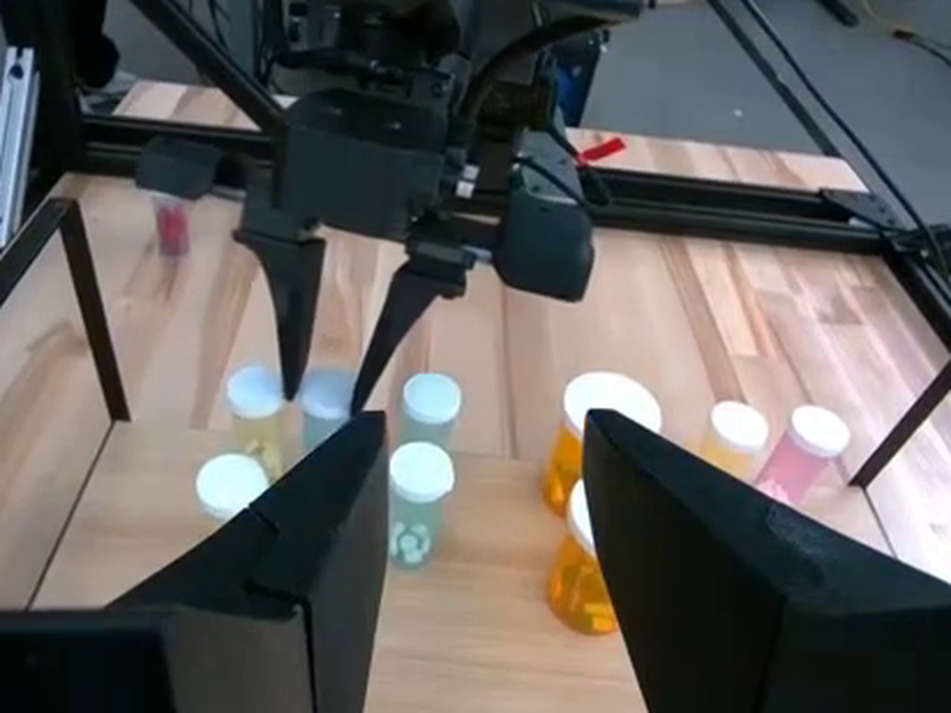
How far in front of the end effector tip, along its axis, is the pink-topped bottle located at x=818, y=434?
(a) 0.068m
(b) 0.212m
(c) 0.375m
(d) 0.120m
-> b
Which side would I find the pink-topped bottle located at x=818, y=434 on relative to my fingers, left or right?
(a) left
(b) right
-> b
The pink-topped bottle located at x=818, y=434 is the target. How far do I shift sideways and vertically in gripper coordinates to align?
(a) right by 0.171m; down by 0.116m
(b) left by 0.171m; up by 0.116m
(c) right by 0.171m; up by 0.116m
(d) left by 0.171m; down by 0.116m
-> a
